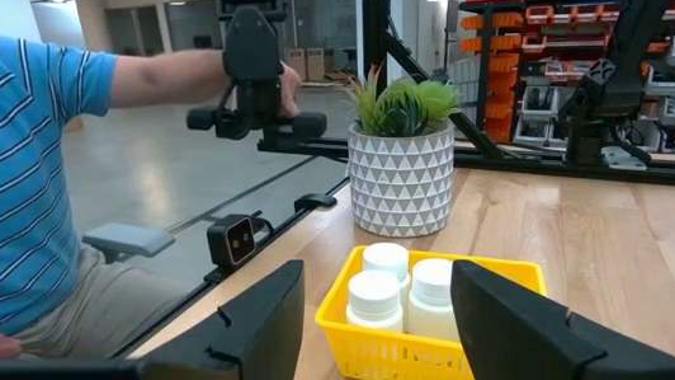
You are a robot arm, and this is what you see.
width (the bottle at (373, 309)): 34mm
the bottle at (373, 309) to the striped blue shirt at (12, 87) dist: 499mm
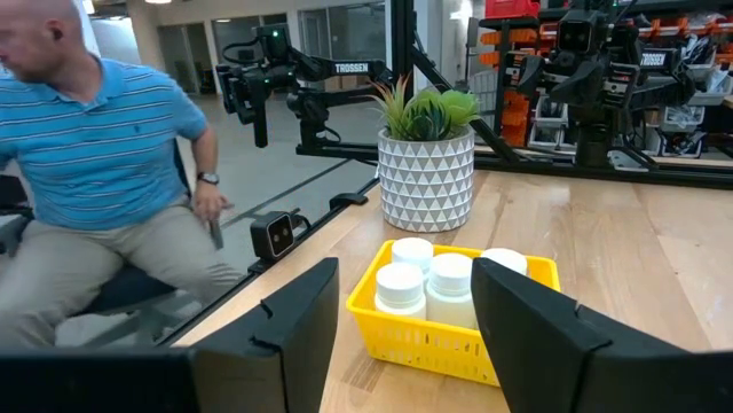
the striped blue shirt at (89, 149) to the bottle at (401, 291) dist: 783mm
